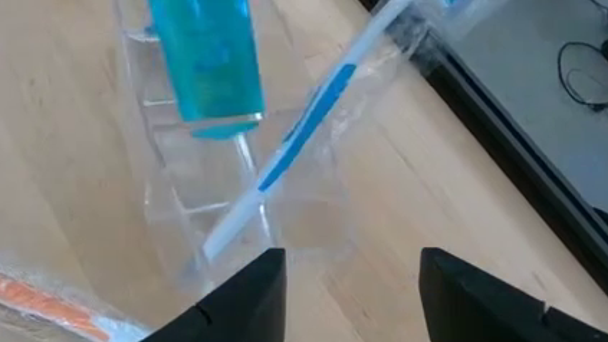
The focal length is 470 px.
Prompt: Depth reading at point (x=510, y=38)? A rough figure will do.
Response: 191 cm

Prompt: Camera-wise, point (x=5, y=177) or point (x=562, y=206), which is closer?
Response: point (x=5, y=177)

Prompt: point (x=302, y=219) vs point (x=453, y=108), which is further away
Response: point (x=453, y=108)

